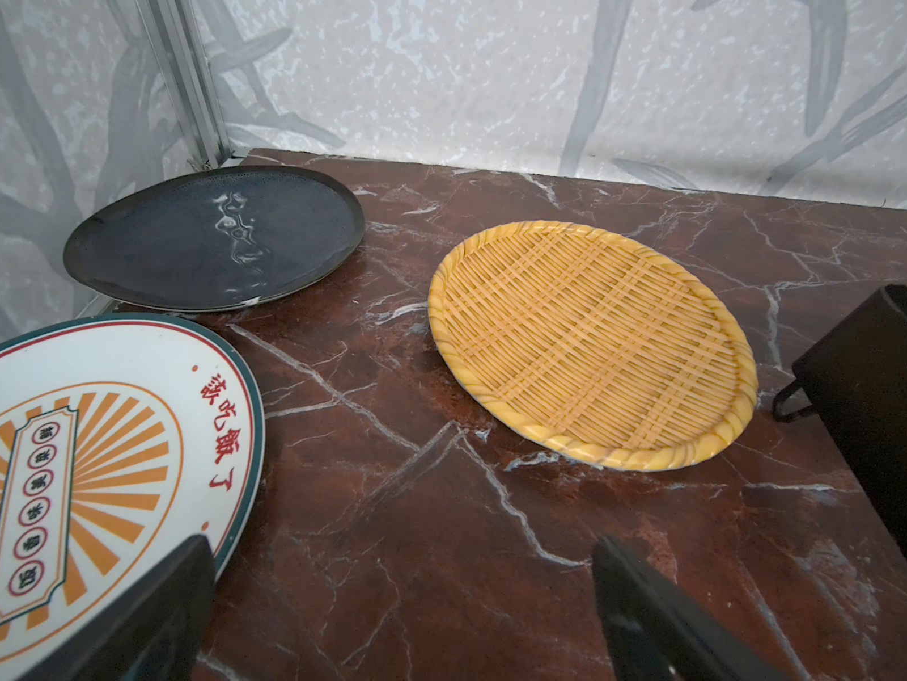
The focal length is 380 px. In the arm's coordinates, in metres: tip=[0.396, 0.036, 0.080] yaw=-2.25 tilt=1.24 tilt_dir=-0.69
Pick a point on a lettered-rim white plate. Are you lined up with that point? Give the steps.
Lettered-rim white plate: at (112, 495)
Going straight down, the gripper lands at: (398, 618)
Error right in the image ≈ -0.125 m
Error up in the image ≈ 0.040 m
Image right, in the arm's axes = (cos(yaw), sin(yaw)) = (cos(-2.25), sin(-2.25)) = (-0.628, -0.778)
Image up, in the arm's axes = (-sin(yaw), cos(yaw)) = (0.778, -0.628)
Move = error right * image right + error up * image up = -0.125 * (-0.628, -0.778) + 0.040 * (0.778, -0.628) = (0.110, 0.072) m
Target = tip + move = (0.396, 0.036) + (0.110, 0.072) = (0.506, 0.108) m
Distance to move = sqrt(0.110^2 + 0.072^2) = 0.131 m
Lined up (within 0.02 m)? 0.131 >= 0.02, so no
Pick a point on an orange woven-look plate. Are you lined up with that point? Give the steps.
Orange woven-look plate: at (592, 344)
Going straight down, the gripper lands at: (398, 618)
Error right in the image ≈ 0.117 m
Error up in the image ≈ 0.126 m
Image right, in the arm's axes = (cos(yaw), sin(yaw)) = (cos(-2.25), sin(-2.25)) = (-0.628, -0.778)
Image up, in the arm's axes = (-sin(yaw), cos(yaw)) = (0.778, -0.628)
Move = error right * image right + error up * image up = 0.117 * (-0.628, -0.778) + 0.126 * (0.778, -0.628) = (0.025, -0.170) m
Target = tip + move = (0.396, 0.036) + (0.025, -0.170) = (0.421, -0.134) m
Distance to move = sqrt(0.025^2 + (-0.170)^2) = 0.172 m
Lined up (within 0.02 m)? 0.172 >= 0.02, so no
